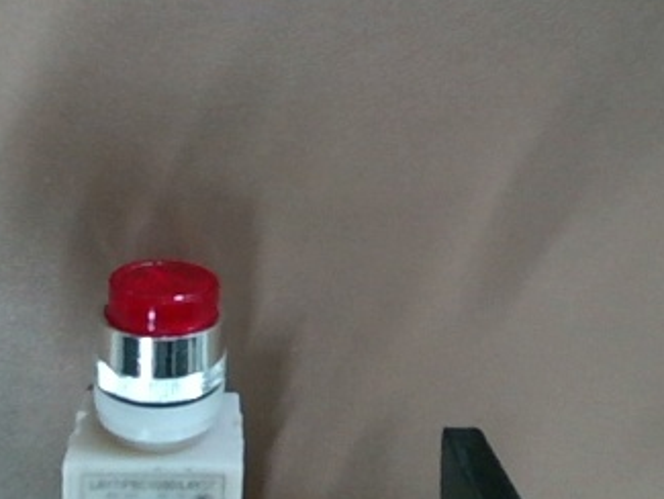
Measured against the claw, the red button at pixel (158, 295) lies left.
